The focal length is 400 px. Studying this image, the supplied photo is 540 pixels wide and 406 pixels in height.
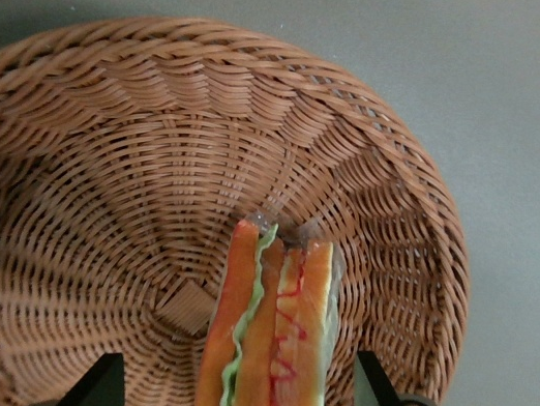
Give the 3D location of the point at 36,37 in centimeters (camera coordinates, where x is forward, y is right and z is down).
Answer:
(15.6, -8.8, -6.2)

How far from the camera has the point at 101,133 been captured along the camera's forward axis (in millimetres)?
201

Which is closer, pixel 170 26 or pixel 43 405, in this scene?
pixel 43 405

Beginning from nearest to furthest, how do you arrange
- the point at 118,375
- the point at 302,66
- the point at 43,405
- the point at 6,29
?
the point at 43,405
the point at 118,375
the point at 302,66
the point at 6,29

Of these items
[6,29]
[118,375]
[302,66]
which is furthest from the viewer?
[6,29]

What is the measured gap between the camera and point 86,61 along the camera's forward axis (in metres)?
0.162

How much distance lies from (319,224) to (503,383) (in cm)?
20.9

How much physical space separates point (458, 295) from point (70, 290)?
0.206 metres

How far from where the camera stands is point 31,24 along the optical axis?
19.7cm

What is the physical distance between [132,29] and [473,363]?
0.304 metres

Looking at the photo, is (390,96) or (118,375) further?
(390,96)

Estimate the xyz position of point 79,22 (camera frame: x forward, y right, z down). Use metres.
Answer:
(0.199, -0.092, -0.088)

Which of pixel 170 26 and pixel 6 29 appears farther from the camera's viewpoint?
pixel 6 29

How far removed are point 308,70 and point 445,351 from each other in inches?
6.42

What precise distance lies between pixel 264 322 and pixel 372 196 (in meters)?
0.089

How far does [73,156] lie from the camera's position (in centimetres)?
20.6

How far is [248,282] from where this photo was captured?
7.25 inches

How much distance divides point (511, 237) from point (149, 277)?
0.771 ft

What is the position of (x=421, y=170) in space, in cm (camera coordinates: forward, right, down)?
(18.5, 7.2, -1.5)

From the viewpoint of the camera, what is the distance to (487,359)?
28.9cm

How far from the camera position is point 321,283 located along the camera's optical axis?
18.2cm

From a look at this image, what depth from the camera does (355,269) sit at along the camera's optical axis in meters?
0.238

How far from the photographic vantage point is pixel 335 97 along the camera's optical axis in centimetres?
17.1
